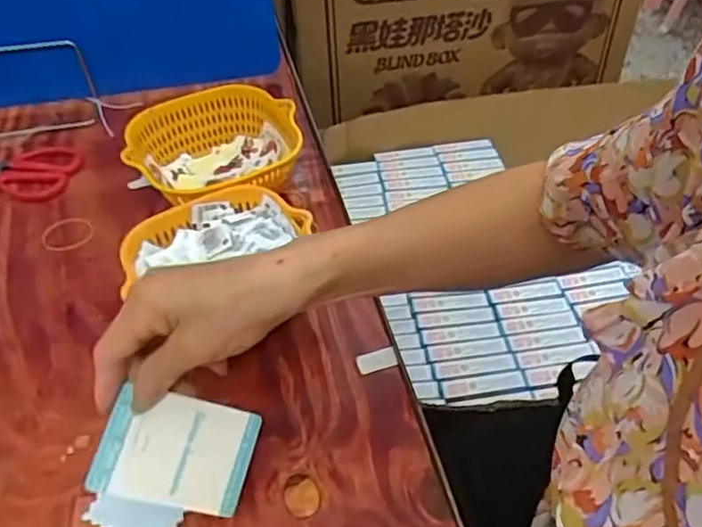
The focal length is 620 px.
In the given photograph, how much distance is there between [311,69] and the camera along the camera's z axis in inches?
34.24

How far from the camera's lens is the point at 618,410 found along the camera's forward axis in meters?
0.269

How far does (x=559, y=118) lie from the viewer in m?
0.939

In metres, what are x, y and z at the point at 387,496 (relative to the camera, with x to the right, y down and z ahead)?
(0.025, 0.157, 0.421)

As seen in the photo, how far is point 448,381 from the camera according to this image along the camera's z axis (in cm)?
66.3

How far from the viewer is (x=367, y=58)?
885mm

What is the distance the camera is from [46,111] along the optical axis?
2.404 ft

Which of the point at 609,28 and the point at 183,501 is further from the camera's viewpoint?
the point at 609,28

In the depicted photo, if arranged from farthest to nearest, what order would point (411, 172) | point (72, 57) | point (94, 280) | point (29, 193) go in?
point (411, 172) → point (72, 57) → point (29, 193) → point (94, 280)

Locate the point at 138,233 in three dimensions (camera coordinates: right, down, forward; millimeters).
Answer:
(-171, -25, 515)

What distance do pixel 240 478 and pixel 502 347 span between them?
37.8 cm

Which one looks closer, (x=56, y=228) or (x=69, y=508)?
(x=69, y=508)

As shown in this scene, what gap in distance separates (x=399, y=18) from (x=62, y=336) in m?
0.595

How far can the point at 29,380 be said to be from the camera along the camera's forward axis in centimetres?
49.4

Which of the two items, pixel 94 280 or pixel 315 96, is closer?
pixel 94 280

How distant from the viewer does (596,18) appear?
3.014ft

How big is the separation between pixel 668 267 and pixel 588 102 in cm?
78.1

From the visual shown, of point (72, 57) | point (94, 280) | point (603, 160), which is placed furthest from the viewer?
point (72, 57)

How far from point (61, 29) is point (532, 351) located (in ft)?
1.990

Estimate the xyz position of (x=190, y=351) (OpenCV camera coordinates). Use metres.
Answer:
(-0.091, 0.050, 0.362)

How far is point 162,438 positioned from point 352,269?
0.502ft

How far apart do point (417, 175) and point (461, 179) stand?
68mm

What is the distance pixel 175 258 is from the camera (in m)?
0.521
